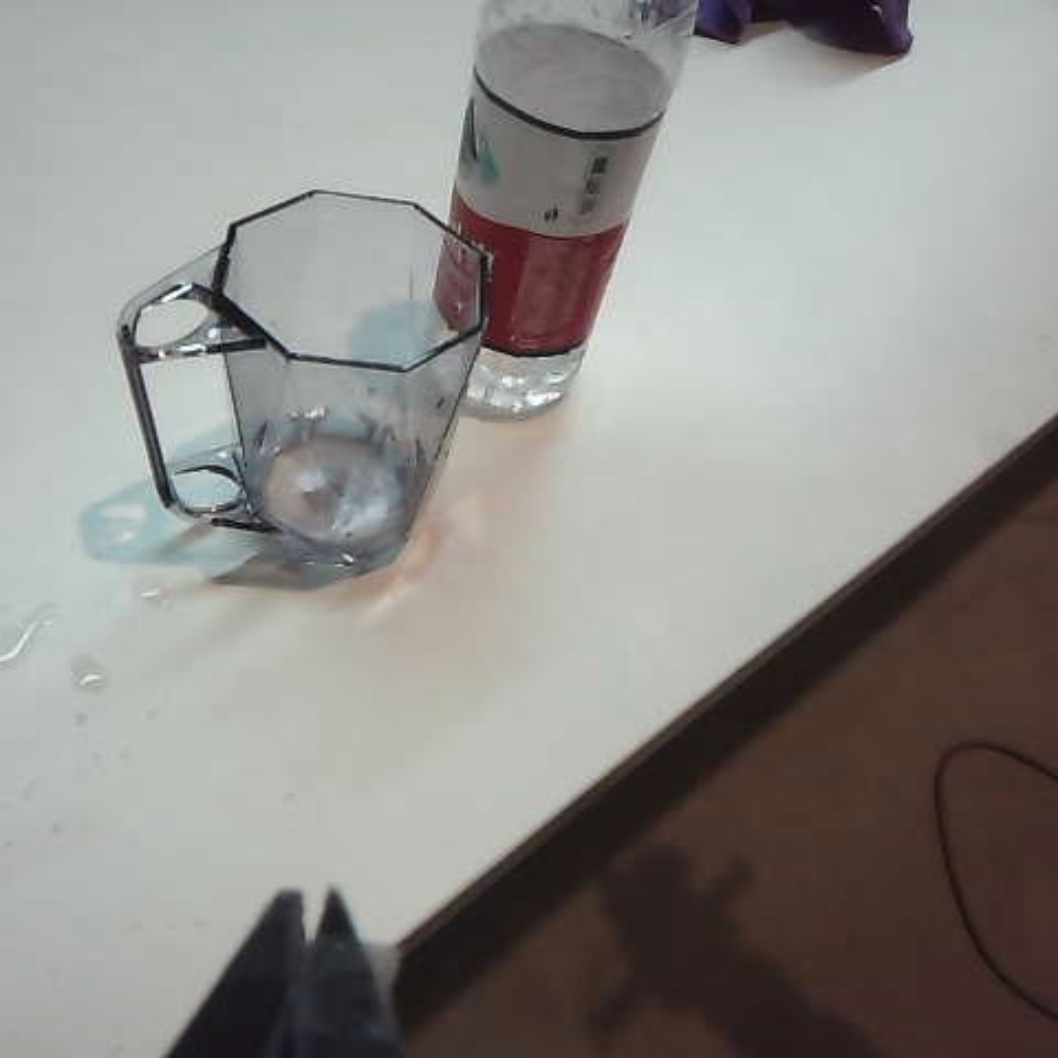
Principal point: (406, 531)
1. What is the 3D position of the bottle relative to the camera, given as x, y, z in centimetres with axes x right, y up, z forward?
(5.0, 13.5, 29.8)
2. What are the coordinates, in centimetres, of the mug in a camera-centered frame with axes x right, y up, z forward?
(-2.2, 7.7, 33.1)
